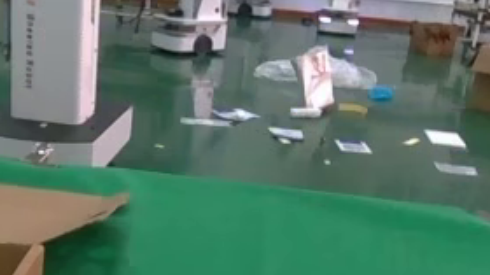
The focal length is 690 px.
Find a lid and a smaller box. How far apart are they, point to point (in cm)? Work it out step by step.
Lid: pixel (7, 212), depth ≈ 62.3 cm
Smaller box: pixel (431, 37), depth ≈ 618.6 cm
Difference across the image ≈ 292.4 cm
Depth difference = 618.6 - 62.3 = 556.3 cm
Straight-line distance = sqrt(difference across the image^2 + depth difference^2) = sqrt(292.4^2 + 556.3^2) = 628.5 cm
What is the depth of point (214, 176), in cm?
305.3
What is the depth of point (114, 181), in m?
0.759
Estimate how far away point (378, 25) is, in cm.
664.1
